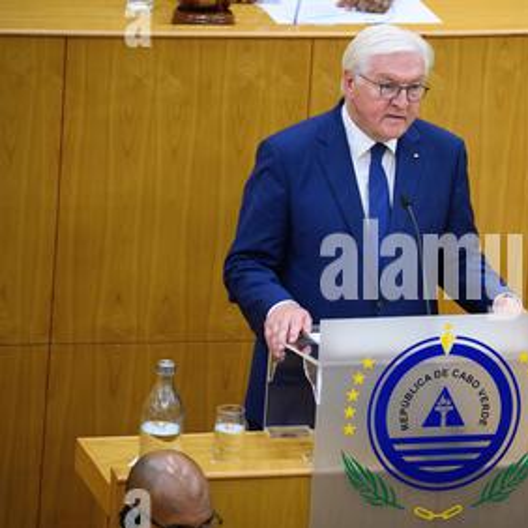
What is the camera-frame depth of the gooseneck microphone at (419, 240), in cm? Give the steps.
Edge pixels: (406, 194), (432, 315)
Actual size parallel to the image plane ≈ 32.7 cm
Size in pixels = sqrt((432 - 406)^2 + (315 - 194)^2) = 124 px
Focal length ≈ 4160 px
Distance from the camera = focal length * actual size / size in pixels = 4160 * 32.7 / 124 = 1097.0 cm
